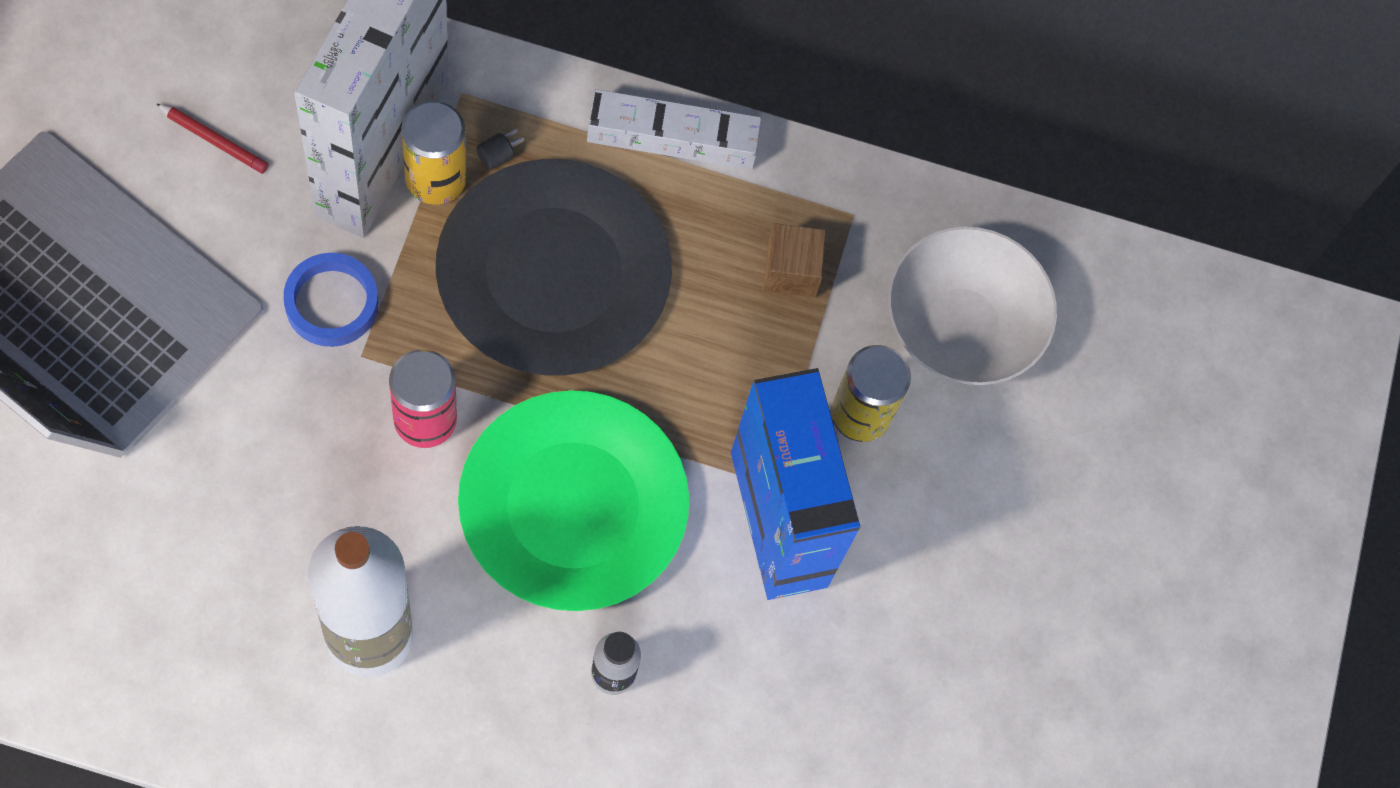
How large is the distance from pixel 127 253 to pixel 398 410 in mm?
363

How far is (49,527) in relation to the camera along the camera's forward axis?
2.27 meters

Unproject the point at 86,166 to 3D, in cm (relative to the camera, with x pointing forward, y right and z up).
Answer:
(239.9, -65.6, 24.3)

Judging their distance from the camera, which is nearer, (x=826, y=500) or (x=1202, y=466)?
(x=826, y=500)

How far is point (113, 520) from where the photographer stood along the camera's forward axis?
2.28 m

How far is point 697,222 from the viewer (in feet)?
8.04

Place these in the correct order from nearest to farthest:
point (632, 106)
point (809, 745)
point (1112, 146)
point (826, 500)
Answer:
point (826, 500) → point (809, 745) → point (632, 106) → point (1112, 146)

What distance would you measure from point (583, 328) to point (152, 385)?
0.45 m

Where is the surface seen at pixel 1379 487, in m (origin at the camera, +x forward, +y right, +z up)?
(3.394, 1.028, -0.141)

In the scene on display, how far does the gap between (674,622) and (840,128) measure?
994mm

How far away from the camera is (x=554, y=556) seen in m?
2.30

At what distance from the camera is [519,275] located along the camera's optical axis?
240.7 centimetres

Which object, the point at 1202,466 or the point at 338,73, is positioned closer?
the point at 338,73

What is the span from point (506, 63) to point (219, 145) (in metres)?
0.33

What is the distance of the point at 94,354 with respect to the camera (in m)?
2.33

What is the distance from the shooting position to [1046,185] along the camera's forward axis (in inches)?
119.92

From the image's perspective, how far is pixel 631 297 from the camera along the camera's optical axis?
7.887 ft
